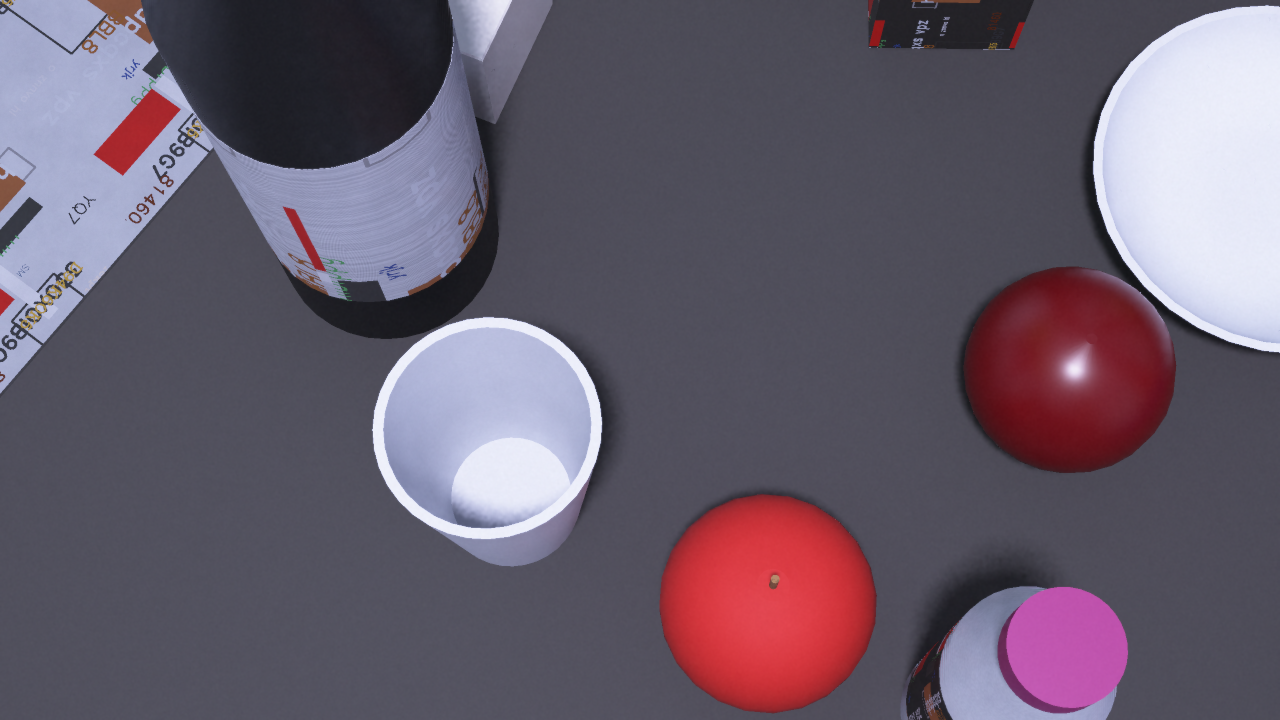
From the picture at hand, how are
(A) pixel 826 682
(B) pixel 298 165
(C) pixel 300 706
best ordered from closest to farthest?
(B) pixel 298 165 < (A) pixel 826 682 < (C) pixel 300 706

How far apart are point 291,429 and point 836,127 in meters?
0.22

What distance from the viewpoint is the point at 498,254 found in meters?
0.65

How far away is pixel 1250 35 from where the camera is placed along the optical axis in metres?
0.65

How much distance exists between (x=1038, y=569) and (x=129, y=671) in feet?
0.99

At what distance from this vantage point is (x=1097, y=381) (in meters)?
0.57

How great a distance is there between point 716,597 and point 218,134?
19.7 centimetres

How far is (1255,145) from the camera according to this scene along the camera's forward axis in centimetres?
65.4

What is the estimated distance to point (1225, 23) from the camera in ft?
2.10

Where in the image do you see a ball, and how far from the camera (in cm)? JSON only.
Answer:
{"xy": [1070, 370], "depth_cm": 56.7}

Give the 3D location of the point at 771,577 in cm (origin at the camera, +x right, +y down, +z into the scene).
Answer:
(3.8, 6.3, 54.2)

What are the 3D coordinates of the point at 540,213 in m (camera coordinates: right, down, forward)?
(-0.035, -0.051, 0.653)

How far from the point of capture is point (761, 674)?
1.815ft

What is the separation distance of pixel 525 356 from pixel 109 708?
185 mm

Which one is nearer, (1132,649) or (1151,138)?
(1132,649)

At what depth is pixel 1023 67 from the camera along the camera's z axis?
668 millimetres

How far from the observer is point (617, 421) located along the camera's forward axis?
631 mm

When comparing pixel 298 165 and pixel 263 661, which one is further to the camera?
pixel 263 661
